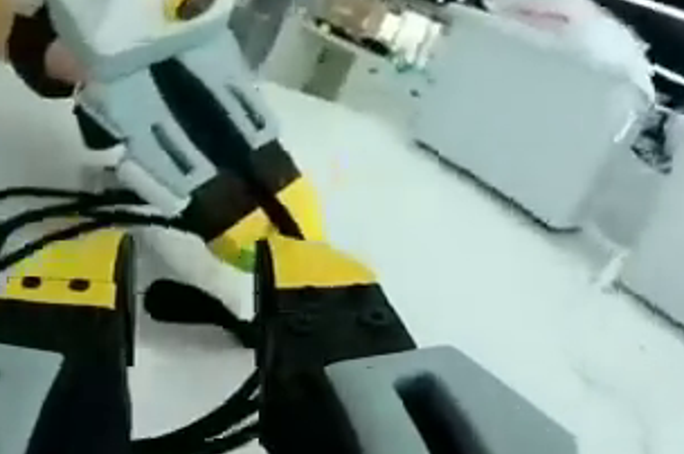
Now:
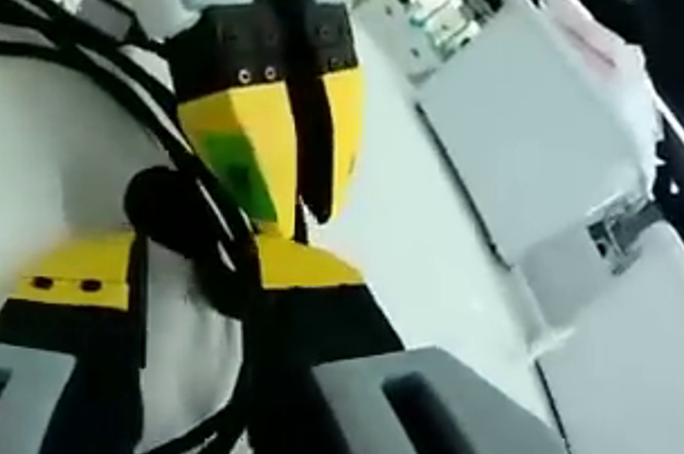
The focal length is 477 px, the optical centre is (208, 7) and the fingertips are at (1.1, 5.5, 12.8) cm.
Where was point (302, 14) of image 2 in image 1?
[249, 162]
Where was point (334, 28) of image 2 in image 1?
[272, 160]
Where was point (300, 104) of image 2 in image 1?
[274, 215]
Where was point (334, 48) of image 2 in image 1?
[276, 173]
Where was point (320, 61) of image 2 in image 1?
[271, 187]
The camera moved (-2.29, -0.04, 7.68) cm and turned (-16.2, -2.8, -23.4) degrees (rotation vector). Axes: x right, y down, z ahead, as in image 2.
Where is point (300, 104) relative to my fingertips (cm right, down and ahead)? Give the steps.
Match in image 1: (274, 215)
Lens distortion: too large to triangulate
Depth by eye ≈ 14.2 cm
Right of the camera = (x − centre x) × depth / focal length = (300 − 208) × 14.2 / 477 = 2.7 cm
Down from the camera = (y − centre y) × depth / focal length = (104 − 7) × 14.2 / 477 = 2.9 cm
Offset = (right, down, depth) − fingertips = (2.7, 2.9, 14.2) − (1.1, 5.5, 12.8) = (1.6, -2.6, 1.4) cm
Between the fingers? no
